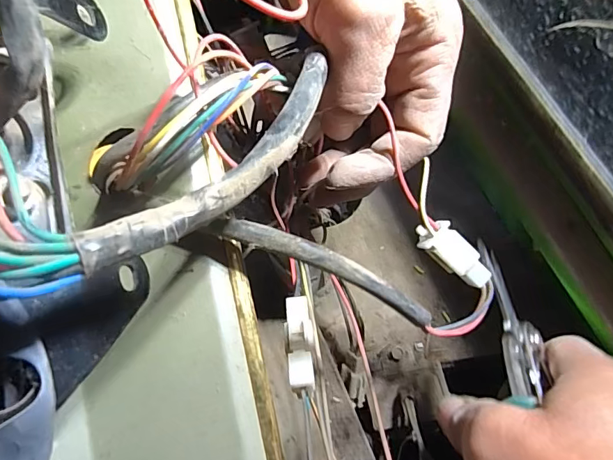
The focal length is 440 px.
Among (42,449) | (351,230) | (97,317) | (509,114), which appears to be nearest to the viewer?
(42,449)

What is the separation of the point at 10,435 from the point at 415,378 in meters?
0.250

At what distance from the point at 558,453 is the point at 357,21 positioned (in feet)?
0.492

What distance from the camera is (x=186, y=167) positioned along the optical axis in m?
0.168

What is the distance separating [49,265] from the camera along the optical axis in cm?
8.7

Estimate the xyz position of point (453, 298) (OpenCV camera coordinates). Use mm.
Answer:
(102, 48, 318)

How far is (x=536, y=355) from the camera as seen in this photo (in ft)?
0.674

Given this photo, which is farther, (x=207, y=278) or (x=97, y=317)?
(x=207, y=278)

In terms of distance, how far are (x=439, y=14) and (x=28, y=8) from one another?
14.6cm

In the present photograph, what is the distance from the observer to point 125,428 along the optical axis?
15.6 centimetres

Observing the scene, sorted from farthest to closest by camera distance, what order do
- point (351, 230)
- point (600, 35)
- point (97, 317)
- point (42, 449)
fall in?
1. point (351, 230)
2. point (600, 35)
3. point (97, 317)
4. point (42, 449)

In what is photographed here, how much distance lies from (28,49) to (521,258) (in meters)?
0.321

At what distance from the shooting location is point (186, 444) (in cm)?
15.5

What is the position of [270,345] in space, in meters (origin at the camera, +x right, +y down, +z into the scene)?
(-0.025, 0.080, 0.309)

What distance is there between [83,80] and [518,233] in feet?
0.954

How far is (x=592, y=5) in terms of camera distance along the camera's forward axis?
5.58 inches

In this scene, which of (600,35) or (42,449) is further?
(600,35)

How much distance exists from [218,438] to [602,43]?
18.0 cm

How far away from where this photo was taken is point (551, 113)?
210mm

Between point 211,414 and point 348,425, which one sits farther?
point 348,425

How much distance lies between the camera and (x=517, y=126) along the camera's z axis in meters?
0.245

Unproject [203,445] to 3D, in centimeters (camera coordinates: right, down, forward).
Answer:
(-3.6, 7.6, 15.4)

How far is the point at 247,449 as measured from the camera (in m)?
0.154
